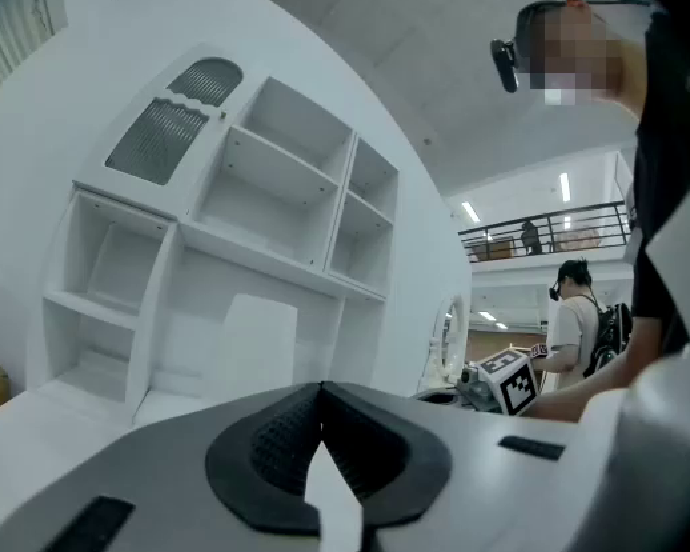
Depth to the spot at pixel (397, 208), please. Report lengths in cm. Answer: Around 87.9cm.
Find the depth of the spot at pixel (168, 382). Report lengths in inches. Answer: Around 17.6in.
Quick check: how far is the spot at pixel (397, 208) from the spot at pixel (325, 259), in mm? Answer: Around 472mm.
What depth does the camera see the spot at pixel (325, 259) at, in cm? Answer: Around 60.7cm.
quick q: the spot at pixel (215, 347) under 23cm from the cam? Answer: No.
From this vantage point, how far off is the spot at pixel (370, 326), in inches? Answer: Around 30.2in.
